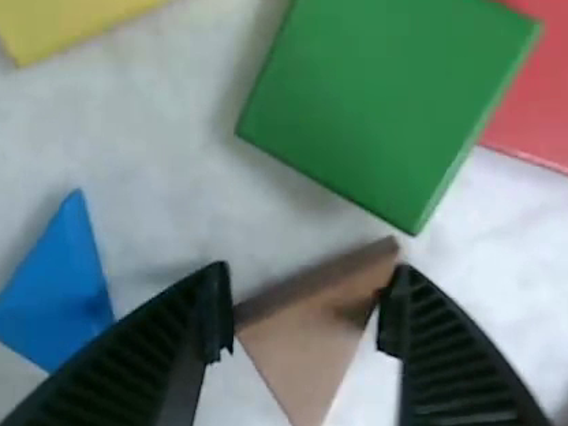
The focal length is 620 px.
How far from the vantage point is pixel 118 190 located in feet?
0.412

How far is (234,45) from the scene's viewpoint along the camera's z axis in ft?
0.378

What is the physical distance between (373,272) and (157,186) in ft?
0.152

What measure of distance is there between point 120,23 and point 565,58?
7.9 centimetres

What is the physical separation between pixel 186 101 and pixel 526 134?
0.204ft

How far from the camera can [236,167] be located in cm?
12.3

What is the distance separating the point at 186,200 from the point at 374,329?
0.048 m

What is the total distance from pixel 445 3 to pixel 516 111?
0.077 feet

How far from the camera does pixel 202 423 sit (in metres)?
0.144

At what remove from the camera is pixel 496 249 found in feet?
0.413

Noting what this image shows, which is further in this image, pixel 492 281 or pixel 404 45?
pixel 492 281

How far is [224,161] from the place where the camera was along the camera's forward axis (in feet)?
0.402

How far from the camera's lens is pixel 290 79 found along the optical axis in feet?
0.350

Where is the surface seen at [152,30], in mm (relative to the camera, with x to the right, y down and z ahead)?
(-25, -34, 115)

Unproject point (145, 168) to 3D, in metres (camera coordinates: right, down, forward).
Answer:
(-0.028, -0.009, 0.124)

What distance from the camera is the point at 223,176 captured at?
0.124 metres

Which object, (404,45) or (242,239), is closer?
(404,45)

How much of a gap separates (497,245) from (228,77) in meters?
0.062

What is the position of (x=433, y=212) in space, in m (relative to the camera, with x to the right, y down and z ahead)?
(0.027, 0.000, 0.114)

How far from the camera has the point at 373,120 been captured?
0.107m
